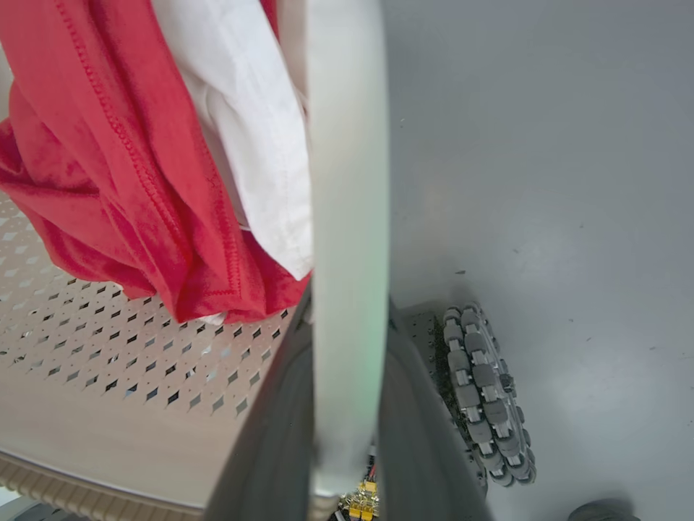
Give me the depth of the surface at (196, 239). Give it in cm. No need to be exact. 16
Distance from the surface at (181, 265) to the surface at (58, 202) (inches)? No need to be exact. 3
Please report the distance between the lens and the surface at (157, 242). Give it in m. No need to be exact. 0.16
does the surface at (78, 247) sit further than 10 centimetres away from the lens yes
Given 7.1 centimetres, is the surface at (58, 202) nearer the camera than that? no
